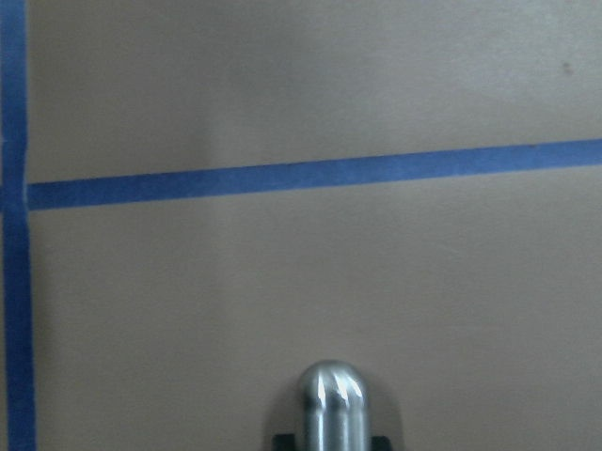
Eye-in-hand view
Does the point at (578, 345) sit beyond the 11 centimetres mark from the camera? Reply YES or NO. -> YES
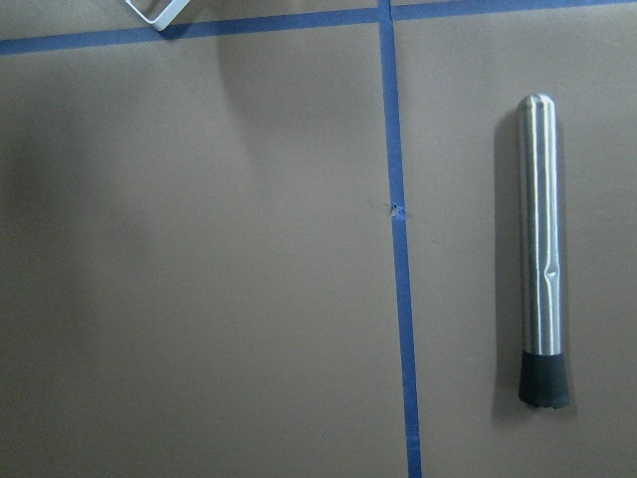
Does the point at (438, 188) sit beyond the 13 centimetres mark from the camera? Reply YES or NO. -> YES
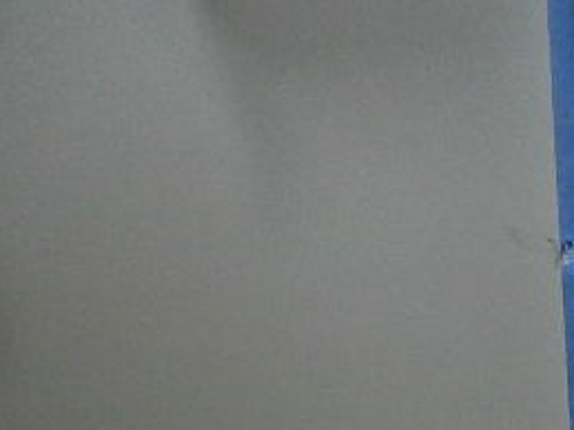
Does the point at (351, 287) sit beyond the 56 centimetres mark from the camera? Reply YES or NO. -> NO
